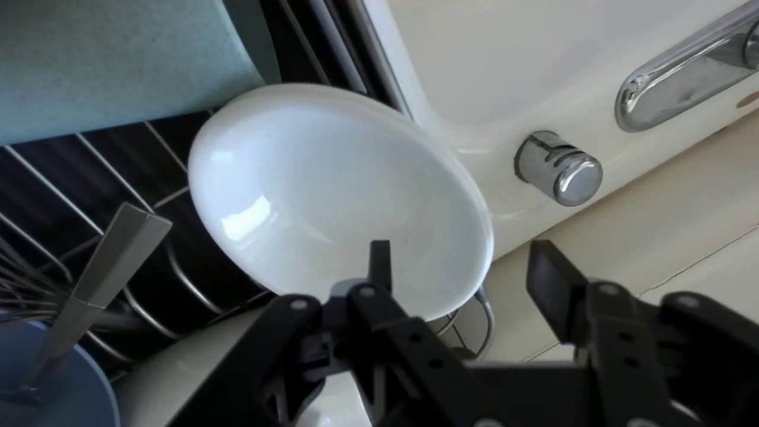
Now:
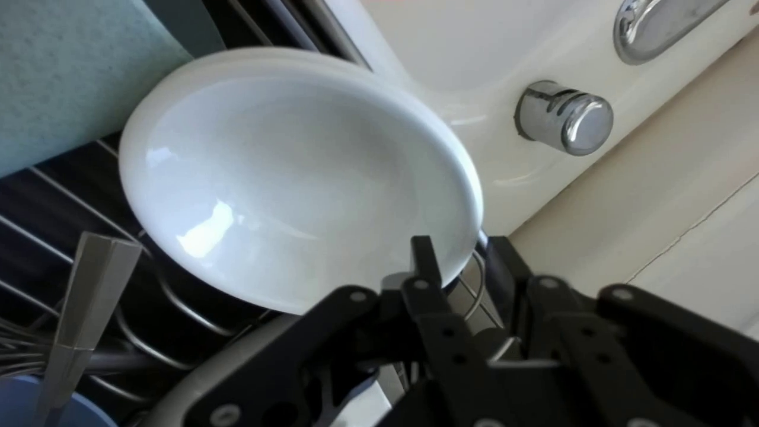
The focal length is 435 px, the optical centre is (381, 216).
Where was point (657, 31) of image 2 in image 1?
[654, 106]
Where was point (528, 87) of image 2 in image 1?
[531, 134]
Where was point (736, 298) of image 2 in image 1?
hidden
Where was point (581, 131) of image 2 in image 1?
[572, 185]
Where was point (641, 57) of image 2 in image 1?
[636, 127]
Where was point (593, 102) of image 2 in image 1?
[587, 161]
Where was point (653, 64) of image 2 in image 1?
[645, 134]
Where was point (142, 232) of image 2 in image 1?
[163, 205]
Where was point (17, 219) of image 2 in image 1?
[43, 171]
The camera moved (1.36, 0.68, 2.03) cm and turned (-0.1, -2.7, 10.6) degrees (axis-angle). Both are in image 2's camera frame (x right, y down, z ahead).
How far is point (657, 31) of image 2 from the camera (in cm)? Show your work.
In image 1: (654, 106)
Lens distortion: small
Corrected for the turn = (654, 106) rotated by (0.1, 2.7, -10.6) degrees = (657, 50)
Shift in y = 50 - 31 = 19 px
Pixels from centre = 50 - 216 = -166 px
Depth = (focal length · move down - pixels from centre · move ahead) / shift = (435 · 0.68 - (-166) · 2.03) / 19 = (295.8 - (-336.98)) / 19 = 632.78 / 19 = 33.3 cm
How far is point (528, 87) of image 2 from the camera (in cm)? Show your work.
In image 1: (531, 134)
Lens distortion: small
Corrected for the turn = (531, 134) rotated by (0.1, 2.7, -10.6) degrees = (536, 103)
Shift in y = 103 - 87 = 16 px
Pixels from centre = 103 - 216 = -113 px
Depth = (focal length · move down - pixels from centre · move ahead) / shift = (435 · 0.68 - (-113) · 2.03) / 16 = (295.8 - (-229.39)) / 16 = 525.19 / 16 = 32.8 cm
